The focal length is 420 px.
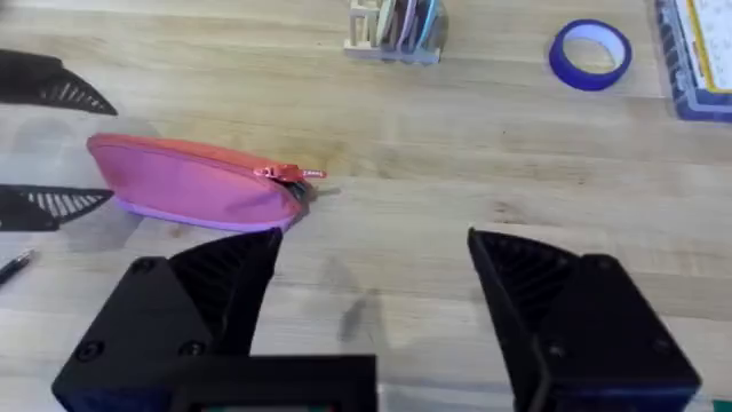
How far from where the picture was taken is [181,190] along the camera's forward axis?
44.0 cm

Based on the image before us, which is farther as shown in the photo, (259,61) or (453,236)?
(259,61)

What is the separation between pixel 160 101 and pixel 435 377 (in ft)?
1.551

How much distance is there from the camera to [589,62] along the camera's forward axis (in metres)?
0.557

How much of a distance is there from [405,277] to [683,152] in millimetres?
376

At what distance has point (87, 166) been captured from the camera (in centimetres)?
51.2

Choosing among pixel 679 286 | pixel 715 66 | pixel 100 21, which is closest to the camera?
pixel 679 286

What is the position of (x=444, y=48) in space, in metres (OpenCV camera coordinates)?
(0.099, -0.206, 0.567)

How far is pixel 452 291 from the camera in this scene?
0.457 meters

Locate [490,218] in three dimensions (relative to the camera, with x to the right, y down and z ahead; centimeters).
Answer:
(13.8, 2.1, 48.4)

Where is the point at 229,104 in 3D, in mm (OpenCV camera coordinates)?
(-183, -123, 540)

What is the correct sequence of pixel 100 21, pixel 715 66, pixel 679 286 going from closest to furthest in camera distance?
pixel 679 286
pixel 715 66
pixel 100 21

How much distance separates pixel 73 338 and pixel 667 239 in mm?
660

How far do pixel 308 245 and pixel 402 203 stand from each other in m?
0.119

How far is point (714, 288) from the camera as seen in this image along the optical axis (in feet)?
1.491

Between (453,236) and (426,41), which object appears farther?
(426,41)

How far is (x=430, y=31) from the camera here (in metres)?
0.537

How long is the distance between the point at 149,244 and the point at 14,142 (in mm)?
234

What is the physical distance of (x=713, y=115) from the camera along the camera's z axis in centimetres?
50.9

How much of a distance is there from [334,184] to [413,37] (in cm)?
20.4

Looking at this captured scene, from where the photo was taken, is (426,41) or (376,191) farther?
(426,41)

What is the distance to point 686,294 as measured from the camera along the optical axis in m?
0.453

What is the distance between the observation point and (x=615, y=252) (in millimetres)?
469
